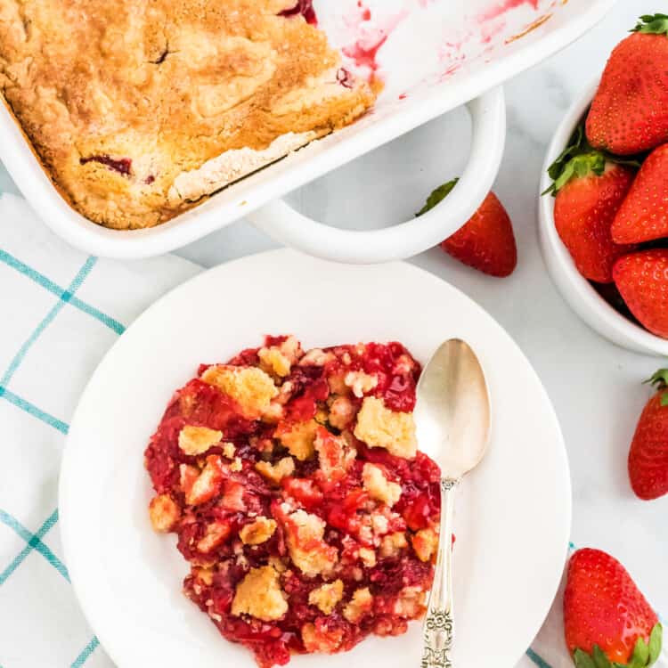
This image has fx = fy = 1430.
point-to-point distance the spot at pixel column 167, row 264–the spoon bowl at column 453, row 410 = 0.136 metres.
range to the baking dish handle at column 411, row 229 = 0.506 metres.
depth at the crumbled cake topping at column 243, row 387 = 0.580 metres.
